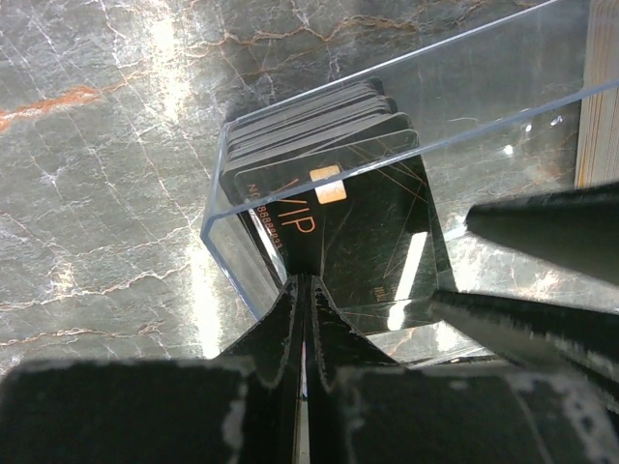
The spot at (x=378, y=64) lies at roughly 15 cm from the camera.
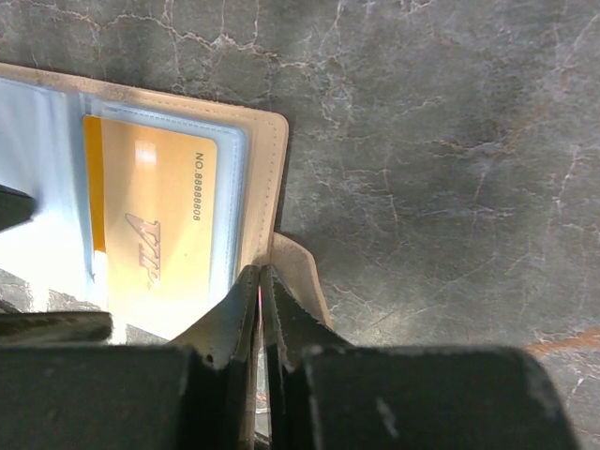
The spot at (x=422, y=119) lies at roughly 12 cm from the camera.
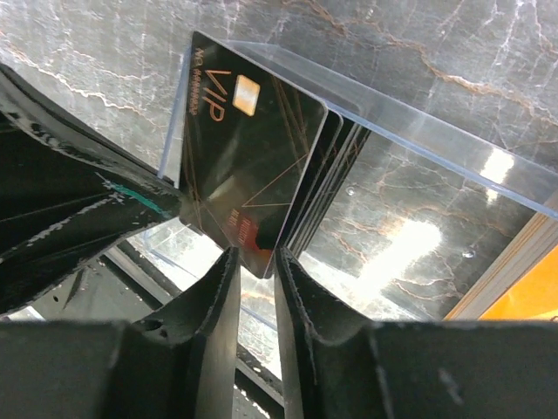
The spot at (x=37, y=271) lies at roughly 12 cm from the camera.
